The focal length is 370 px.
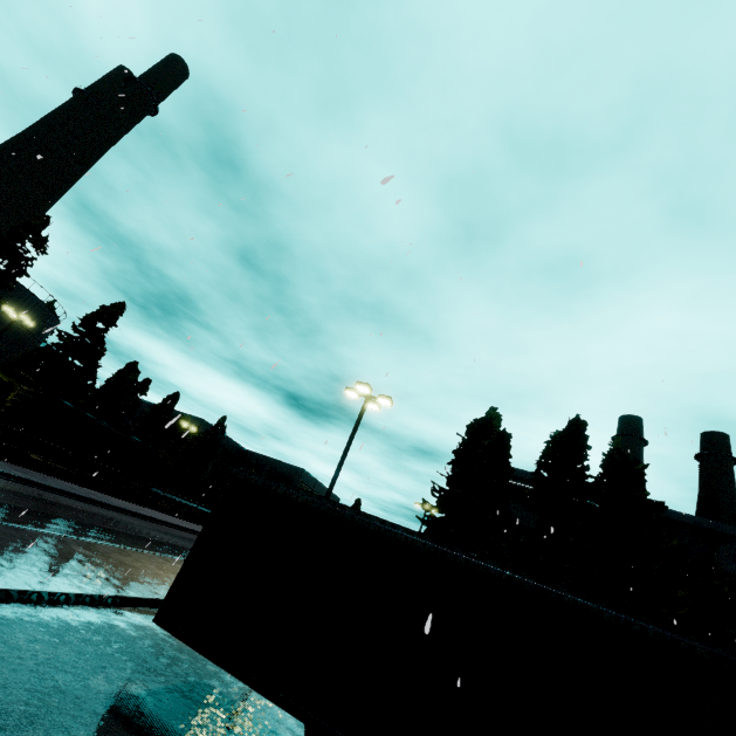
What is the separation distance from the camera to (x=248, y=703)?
7.23 metres

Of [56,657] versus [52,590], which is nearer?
[56,657]

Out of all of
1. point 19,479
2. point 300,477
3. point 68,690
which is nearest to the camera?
point 68,690

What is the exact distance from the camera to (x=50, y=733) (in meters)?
4.48

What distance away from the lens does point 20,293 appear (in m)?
37.0

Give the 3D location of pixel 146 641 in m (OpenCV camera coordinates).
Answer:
(-4.70, 5.85, 7.99)

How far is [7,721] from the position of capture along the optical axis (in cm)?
438

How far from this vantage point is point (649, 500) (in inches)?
882

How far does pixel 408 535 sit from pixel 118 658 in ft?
19.7

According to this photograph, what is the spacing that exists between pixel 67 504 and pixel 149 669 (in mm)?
18827

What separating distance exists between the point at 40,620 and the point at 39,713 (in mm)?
2989

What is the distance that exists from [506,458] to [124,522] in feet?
78.9

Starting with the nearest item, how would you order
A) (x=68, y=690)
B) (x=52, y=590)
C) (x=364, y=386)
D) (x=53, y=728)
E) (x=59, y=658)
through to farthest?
1. (x=53, y=728)
2. (x=68, y=690)
3. (x=59, y=658)
4. (x=52, y=590)
5. (x=364, y=386)

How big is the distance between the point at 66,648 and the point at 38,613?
4.66 feet

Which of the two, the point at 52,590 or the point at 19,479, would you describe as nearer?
the point at 52,590

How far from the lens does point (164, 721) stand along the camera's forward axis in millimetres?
5614

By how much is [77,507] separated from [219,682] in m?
19.5

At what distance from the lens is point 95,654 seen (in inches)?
261

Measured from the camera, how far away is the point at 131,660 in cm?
695

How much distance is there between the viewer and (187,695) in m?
6.59

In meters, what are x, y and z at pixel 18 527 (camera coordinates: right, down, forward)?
(-10.70, 4.91, 11.47)

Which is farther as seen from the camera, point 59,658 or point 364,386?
point 364,386

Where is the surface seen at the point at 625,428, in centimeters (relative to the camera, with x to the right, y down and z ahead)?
(2918, 700, 4240)
